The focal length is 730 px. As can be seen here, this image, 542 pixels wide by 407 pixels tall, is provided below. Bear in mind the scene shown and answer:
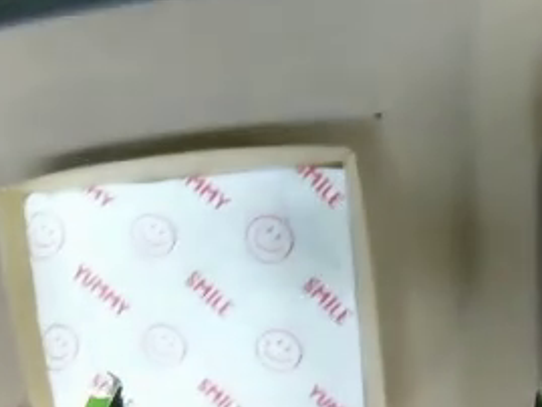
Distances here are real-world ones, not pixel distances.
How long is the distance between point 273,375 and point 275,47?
0.403 ft

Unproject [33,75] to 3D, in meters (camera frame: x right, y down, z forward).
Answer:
(-0.093, -0.050, 0.273)

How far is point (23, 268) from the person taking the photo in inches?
10.92

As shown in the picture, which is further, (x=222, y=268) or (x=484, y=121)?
(x=222, y=268)

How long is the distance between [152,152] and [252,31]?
0.059 metres

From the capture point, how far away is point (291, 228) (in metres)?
0.262

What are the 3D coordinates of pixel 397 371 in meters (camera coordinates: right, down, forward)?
(0.047, 0.063, 0.266)

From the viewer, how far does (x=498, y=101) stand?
0.793 feet

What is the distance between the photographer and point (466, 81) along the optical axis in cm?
24.2

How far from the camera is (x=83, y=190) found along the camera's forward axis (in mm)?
273

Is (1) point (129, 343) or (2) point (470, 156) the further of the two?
(1) point (129, 343)

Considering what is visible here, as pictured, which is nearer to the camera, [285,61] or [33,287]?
[285,61]

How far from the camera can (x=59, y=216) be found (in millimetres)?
275

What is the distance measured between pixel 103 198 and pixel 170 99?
45 mm

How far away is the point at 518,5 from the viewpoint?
0.234 metres

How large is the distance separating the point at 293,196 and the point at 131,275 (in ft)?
0.230

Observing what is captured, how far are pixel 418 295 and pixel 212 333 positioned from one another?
0.260 feet

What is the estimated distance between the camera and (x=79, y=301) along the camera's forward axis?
0.281 m

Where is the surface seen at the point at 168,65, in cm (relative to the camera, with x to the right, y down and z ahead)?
(-3.8, -5.0, 26.2)

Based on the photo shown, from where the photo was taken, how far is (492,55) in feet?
0.785

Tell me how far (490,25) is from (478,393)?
0.136 meters
